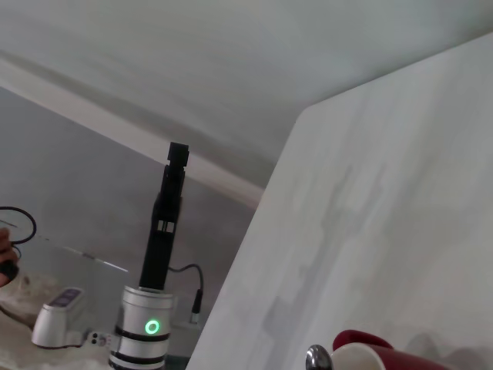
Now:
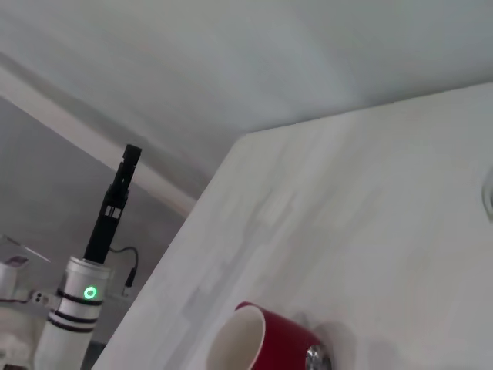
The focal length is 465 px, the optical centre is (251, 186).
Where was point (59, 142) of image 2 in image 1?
[115, 148]
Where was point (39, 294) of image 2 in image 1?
[95, 335]
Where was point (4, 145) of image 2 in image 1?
[62, 159]
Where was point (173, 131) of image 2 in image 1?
[226, 118]
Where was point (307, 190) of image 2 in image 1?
[399, 165]
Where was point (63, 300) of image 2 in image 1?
[123, 339]
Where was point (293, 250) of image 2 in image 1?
[393, 245]
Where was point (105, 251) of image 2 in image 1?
[164, 274]
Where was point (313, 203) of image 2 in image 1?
[410, 180]
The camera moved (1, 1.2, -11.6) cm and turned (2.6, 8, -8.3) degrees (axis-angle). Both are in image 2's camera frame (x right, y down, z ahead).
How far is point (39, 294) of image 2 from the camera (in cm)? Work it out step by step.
In image 1: (95, 335)
Lens distortion: small
With the camera's turn undone = (95, 335) rotated by (-2.6, -8, 8.3) degrees = (-8, 338)
Shift in x = -8 - 39 = -47 px
Pixels from centre = -8 - 251 = -259 px
Depth = (focal length * move right - pixels from centre * move ahead) / shift = (465 * 1 - (-259) * (-11.6)) / (-47) = (465 - 3004.4) / (-47) = -2539.4 / (-47) = 54.0 cm
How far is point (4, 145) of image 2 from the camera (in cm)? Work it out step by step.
In image 1: (62, 159)
Lens distortion: small
With the camera's turn undone = (62, 159) rotated by (-2.6, -8, 8.3) degrees = (-13, 145)
Shift in x = -13 - 4 = -17 px
Pixels from centre = -13 - 251 = -264 px
Depth = (focal length * move right - pixels from centre * move ahead) / shift = (465 * 1 - (-264) * (-11.6)) / (-17) = (465 - 3062.4) / (-17) = -2597.4 / (-17) = 152.8 cm
